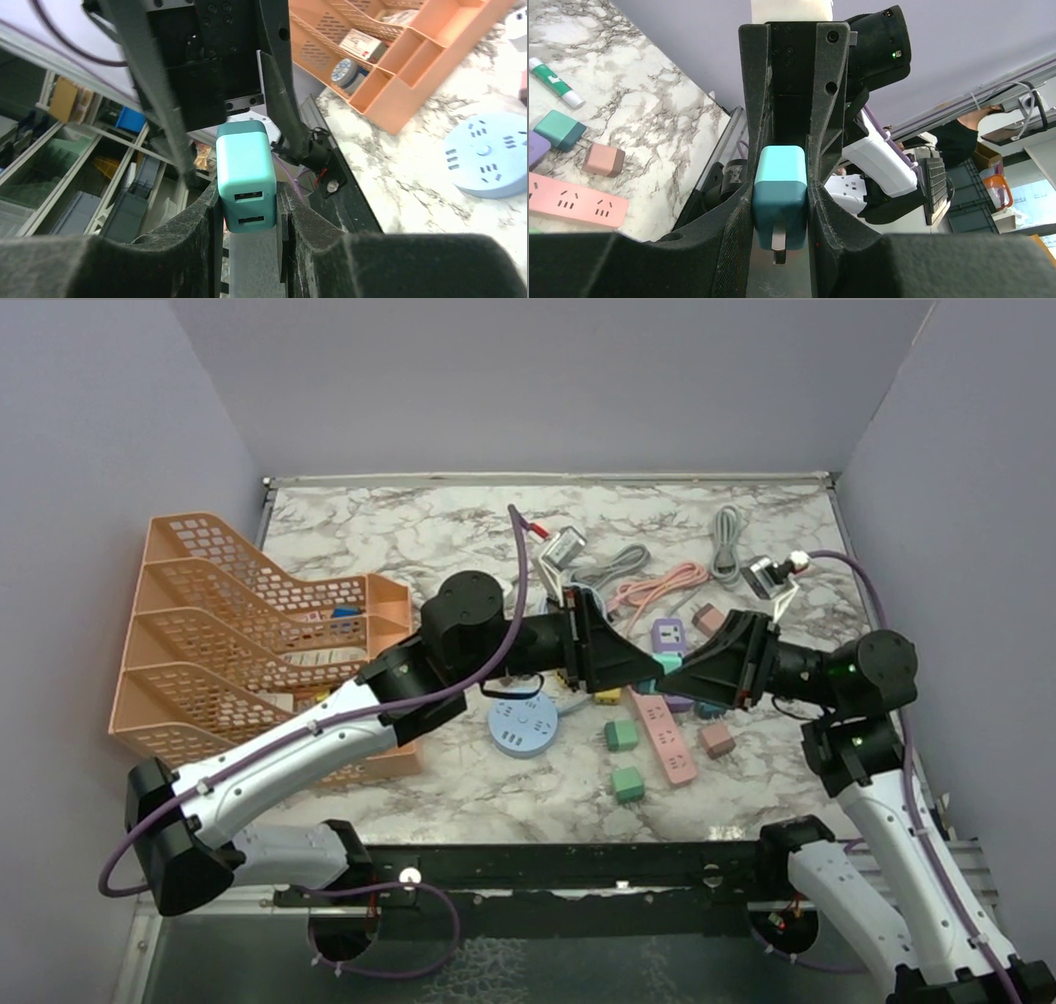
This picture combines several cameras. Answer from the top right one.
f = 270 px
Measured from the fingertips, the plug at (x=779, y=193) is 2 centimetres away.
